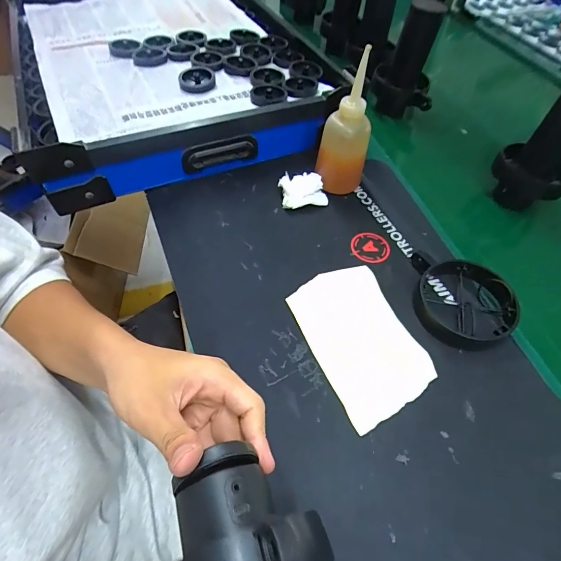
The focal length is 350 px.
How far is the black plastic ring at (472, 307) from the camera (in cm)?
36.7
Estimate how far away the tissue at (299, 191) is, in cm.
47.4
